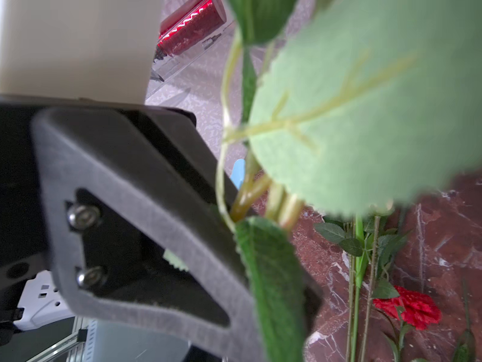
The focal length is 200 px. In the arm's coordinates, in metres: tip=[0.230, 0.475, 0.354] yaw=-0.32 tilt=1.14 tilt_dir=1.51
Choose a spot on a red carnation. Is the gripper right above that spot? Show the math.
Red carnation: at (422, 313)
Spot straight below the gripper: (338, 325)
Offset right in the picture ≈ 0.110 m
Offset up in the picture ≈ 0.010 m
Picture right, in the arm's axes = (cos(yaw), sin(yaw)) = (cos(-0.32), sin(-0.32)) = (0.949, -0.315)
Picture up, in the arm's axes = (-sin(yaw), cos(yaw)) = (0.315, 0.949)
Move = offset right × picture right + offset up × picture up = 0.110 × (0.949, -0.315) + 0.010 × (0.315, 0.949) = (0.108, -0.025) m
Goal = tip + move = (0.230, 0.475) + (0.108, -0.025) = (0.338, 0.450) m
Length of the move = √(0.108² + (-0.025)²) = 0.111 m
Lined up (within 0.02 m)? 0.111 ≥ 0.02, so no
